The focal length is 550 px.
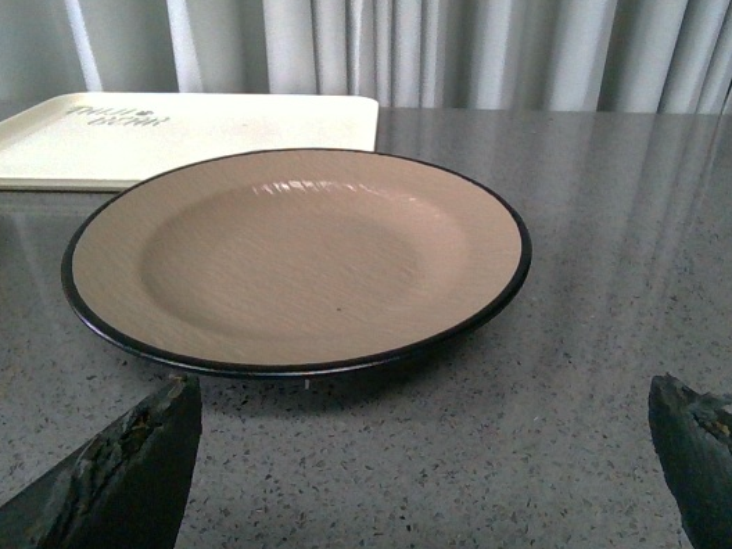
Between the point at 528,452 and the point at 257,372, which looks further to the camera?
the point at 528,452

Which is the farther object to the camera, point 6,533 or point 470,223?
point 470,223

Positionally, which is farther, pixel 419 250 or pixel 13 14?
pixel 13 14

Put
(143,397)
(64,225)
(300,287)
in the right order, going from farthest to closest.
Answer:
(64,225) > (300,287) > (143,397)

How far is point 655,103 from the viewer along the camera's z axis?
667 mm

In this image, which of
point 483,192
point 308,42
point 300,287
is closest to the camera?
point 300,287

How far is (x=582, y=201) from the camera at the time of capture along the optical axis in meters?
0.437

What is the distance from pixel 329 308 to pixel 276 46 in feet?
1.580

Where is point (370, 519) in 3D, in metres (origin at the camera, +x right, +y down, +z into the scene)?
(0.002, 0.085, 0.193)

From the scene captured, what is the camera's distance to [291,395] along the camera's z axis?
24.4 cm

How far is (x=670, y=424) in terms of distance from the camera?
3.69 inches

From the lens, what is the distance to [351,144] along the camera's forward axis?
54.5cm

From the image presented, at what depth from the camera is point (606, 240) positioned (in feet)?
1.241

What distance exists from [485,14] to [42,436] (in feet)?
2.005

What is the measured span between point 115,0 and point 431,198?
0.533 meters

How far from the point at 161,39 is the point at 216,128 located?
0.595ft

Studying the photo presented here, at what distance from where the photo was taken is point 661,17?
24.17 inches

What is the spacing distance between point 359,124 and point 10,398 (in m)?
0.443

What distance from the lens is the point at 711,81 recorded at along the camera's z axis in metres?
0.645

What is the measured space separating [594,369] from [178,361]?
18.8 centimetres

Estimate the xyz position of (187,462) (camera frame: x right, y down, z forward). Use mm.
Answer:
(-30, 32, 94)

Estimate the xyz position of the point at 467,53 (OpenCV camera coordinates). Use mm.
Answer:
(124, -269, 665)

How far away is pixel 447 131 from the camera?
1.970 feet
